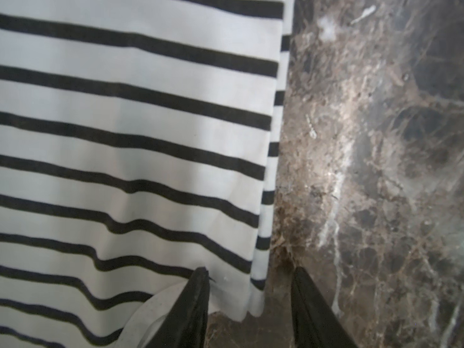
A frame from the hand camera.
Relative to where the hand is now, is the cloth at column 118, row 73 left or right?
left
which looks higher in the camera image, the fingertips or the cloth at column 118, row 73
the cloth at column 118, row 73
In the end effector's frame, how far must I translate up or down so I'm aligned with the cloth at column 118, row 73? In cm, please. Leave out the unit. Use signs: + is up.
7.8
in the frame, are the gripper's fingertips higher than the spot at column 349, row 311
yes
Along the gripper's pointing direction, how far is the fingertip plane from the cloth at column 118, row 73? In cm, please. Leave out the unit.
2.4
